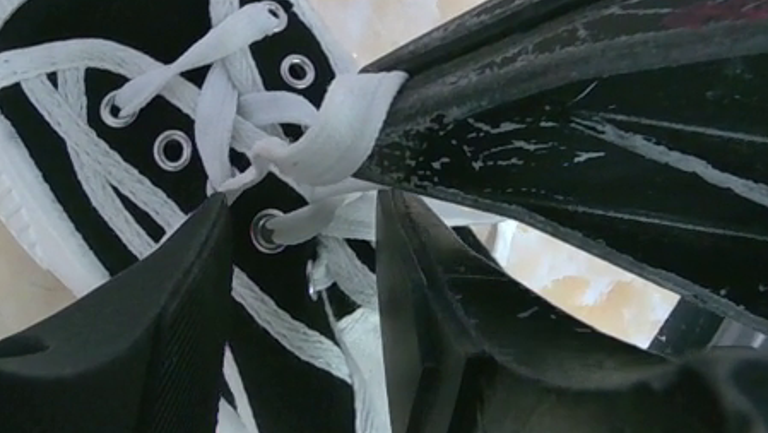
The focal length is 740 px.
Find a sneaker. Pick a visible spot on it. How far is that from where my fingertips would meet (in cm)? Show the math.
Where the fingertips would meet: pixel (313, 208), depth: about 14.9 cm
Sneaker: pixel (142, 81), depth: about 16.7 cm
Ahead = object depth - fingertip depth = 16.7 - 14.9 = 1.8 cm
Right of the fingertips: about -3.8 cm
Down from the fingertips: about -2.6 cm
Distance = sqrt(ahead^2 + right^2 + down^2) = sqrt(1.8^2 + (-3.8)^2 + (-2.6)^2) = 4.9 cm
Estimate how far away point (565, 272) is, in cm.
27.1
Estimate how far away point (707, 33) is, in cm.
7.9
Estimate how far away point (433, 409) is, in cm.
8.0
